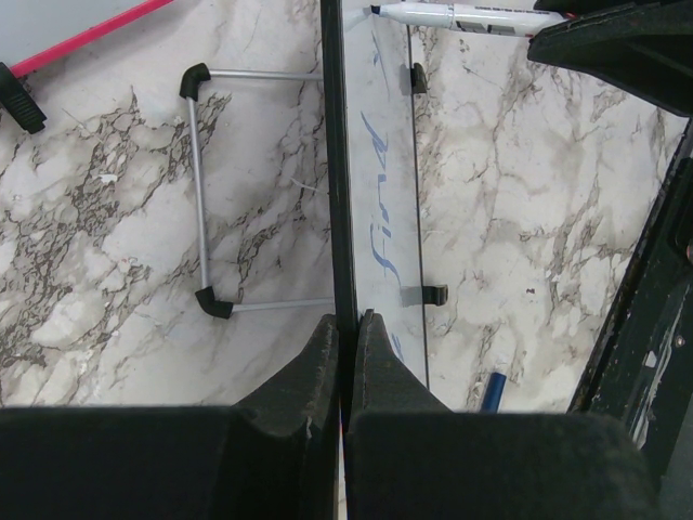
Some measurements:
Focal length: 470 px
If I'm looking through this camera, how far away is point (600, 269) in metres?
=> 0.432 meters
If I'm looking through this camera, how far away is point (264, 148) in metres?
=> 0.319 meters
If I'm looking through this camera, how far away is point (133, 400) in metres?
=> 0.281 meters
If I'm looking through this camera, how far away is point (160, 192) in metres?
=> 0.294 meters
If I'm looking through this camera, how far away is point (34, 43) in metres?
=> 0.250 meters
